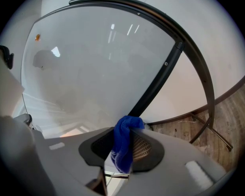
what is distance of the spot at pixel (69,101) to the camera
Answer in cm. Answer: 10.7
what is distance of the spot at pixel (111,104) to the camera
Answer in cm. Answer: 10.5
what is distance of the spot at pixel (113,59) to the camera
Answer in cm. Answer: 8.2
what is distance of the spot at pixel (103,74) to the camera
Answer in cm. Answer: 8.9
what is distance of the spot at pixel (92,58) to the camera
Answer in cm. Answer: 8.1
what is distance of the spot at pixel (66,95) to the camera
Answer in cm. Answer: 10.3
